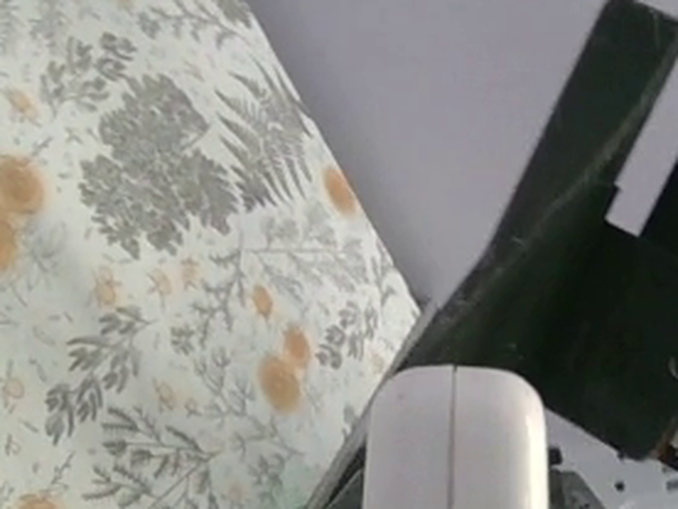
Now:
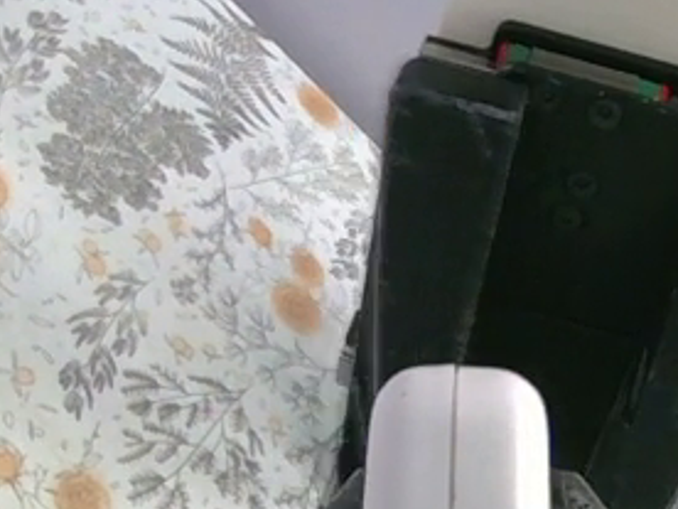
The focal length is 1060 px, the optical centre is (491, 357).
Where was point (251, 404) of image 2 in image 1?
[218, 469]
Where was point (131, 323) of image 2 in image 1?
[126, 360]
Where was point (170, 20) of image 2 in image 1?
[227, 75]
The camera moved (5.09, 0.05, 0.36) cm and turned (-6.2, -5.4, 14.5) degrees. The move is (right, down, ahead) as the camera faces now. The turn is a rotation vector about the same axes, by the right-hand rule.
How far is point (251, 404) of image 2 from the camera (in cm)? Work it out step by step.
Match in image 1: (218, 469)
Lens distortion: small
Corrected for the turn = (218, 469) rotated by (6.2, 5.4, -14.5) degrees = (344, 405)
Disparity in x = 344 − 251 = 93 px
Pixels from centre = 344 − 491 = -147 px
Depth = (focal length × move right − pixels from centre × move ahead) ÷ disparity = (1060 × 5.09 − (-147) × 0.36) ÷ 93 = (5395.4 − (-52.92)) ÷ 93 = 5448.32 ÷ 93 = 58.6 cm
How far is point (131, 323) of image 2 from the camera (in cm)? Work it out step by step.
Match in image 1: (126, 360)
Lens distortion: small
Corrected for the turn = (126, 360) rotated by (6.2, 5.4, -14.5) degrees = (231, 324)
Disparity in x = 231 − 131 = 100 px
Pixels from centre = 231 − 491 = -260 px
Depth = (focal length × move right − pixels from centre × move ahead) ÷ disparity = (1060 × 5.09 − (-260) × 0.36) ÷ 100 = (5395.4 − (-93.6)) ÷ 100 = 5489 ÷ 100 = 54.9 cm
